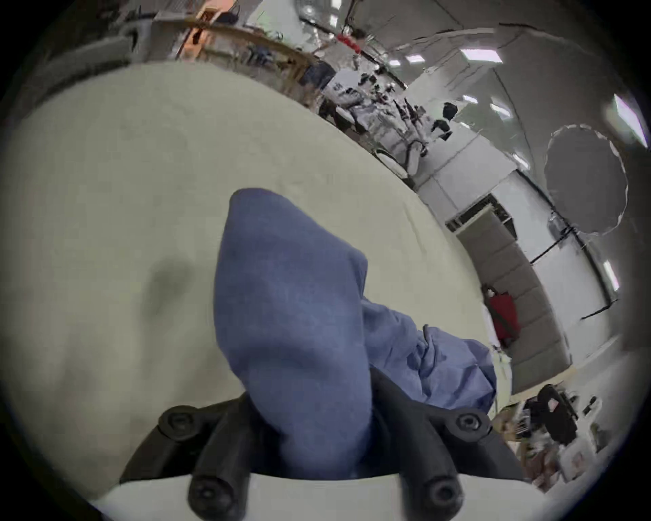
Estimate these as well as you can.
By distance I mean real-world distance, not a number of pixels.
### I want to know how far point (482, 293) is from point (223, 398).
114 centimeters

### So how far is point (460, 288) from point (351, 216)?
51 centimeters

### Looking at this photo, is point (482, 293) or point (223, 398) farther from where the picture was taken?
Point (482, 293)

### How far is point (489, 252) from where the picture was taken?
92 centimeters

### What's the depth of point (460, 288) in this frame?
56 centimeters

### I want to know how far point (475, 271) is from the camera.
94 centimeters

### Range to point (391, 113)?
327 centimeters

### Estimate depth: point (351, 216).
32 centimeters

